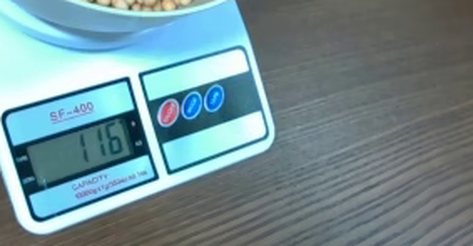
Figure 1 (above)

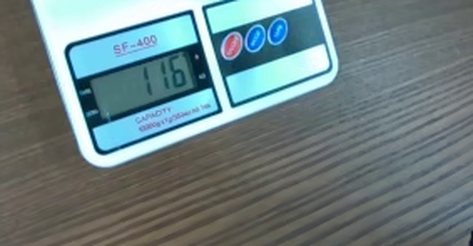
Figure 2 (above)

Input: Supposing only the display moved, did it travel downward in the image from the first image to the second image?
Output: No
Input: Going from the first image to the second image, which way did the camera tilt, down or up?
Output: Down
